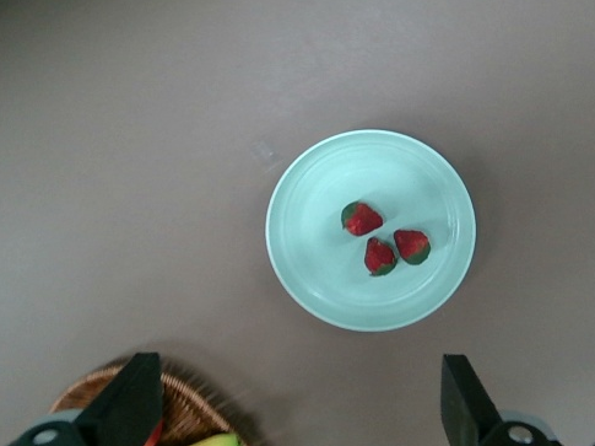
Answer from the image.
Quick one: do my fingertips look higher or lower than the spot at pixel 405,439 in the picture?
higher
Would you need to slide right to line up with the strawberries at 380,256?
yes
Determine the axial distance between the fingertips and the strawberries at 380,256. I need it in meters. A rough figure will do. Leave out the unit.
0.28
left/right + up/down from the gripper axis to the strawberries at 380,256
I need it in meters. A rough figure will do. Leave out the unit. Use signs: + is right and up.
[0.05, -0.03]
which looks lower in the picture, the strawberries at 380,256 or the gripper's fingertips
the gripper's fingertips
